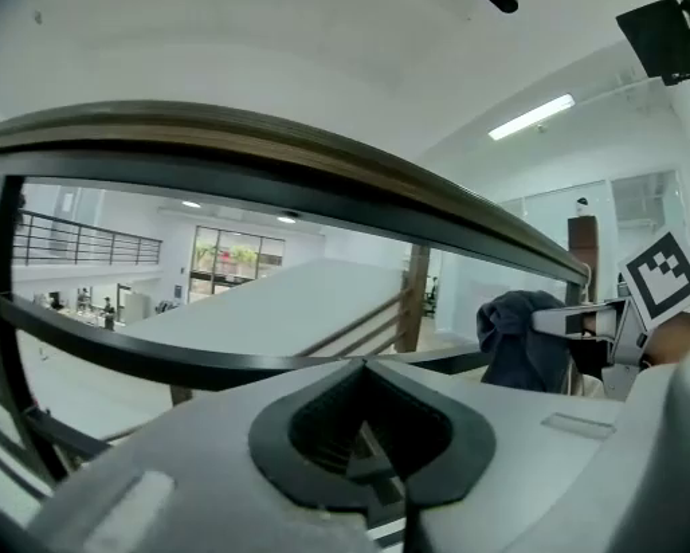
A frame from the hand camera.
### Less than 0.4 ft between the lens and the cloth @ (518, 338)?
no

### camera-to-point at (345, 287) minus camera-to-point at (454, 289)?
Roughly -5.5 ft.

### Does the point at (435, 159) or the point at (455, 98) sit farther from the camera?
the point at (435, 159)

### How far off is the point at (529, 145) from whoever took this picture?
Around 6.6 ft.

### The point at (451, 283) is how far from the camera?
The camera is 11.0 ft from the point at (451, 283).

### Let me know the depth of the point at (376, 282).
The camera is 5.9 ft from the point at (376, 282).

